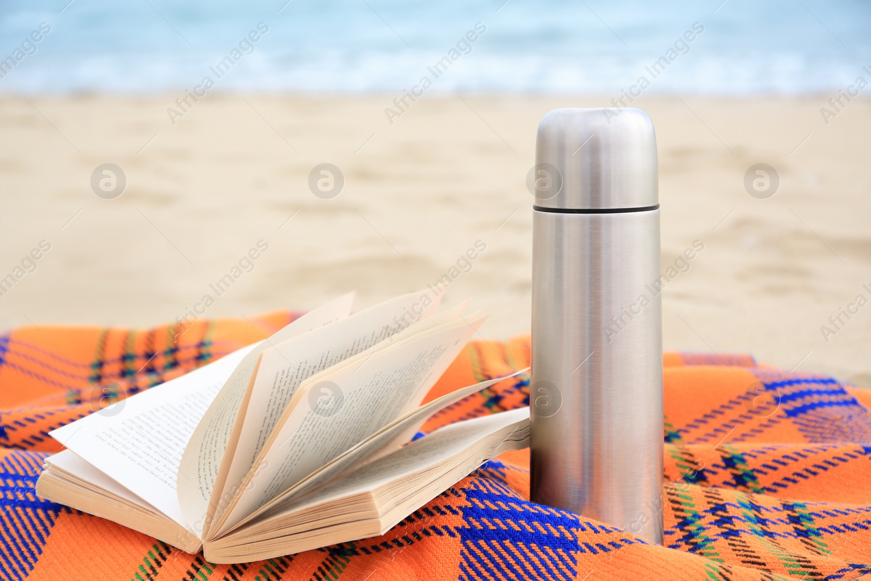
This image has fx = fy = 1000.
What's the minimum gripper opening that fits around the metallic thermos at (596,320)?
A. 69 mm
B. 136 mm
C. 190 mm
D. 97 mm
A
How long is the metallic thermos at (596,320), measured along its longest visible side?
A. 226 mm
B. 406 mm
A
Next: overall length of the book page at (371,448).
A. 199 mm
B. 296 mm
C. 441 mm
A
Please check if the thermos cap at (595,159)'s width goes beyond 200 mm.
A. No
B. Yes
A
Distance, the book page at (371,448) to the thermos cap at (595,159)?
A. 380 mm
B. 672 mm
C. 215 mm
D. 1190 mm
C
